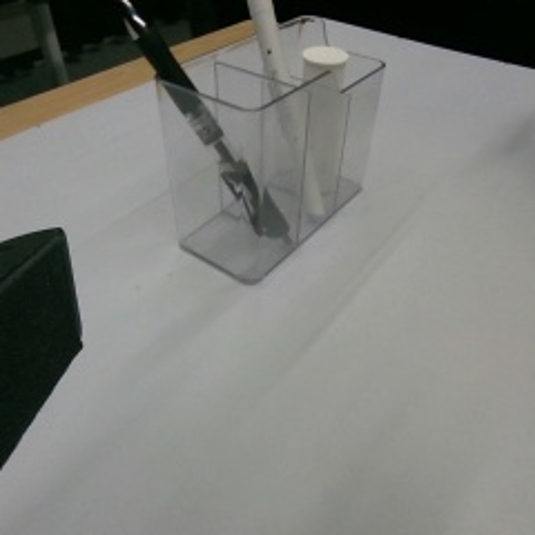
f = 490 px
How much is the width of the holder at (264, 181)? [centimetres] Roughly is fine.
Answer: 14 centimetres.
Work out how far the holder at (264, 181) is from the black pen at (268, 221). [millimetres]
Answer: 27 millimetres.
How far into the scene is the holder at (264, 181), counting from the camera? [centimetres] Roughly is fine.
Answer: 23 centimetres.
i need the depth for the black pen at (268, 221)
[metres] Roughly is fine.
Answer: 0.25 metres.
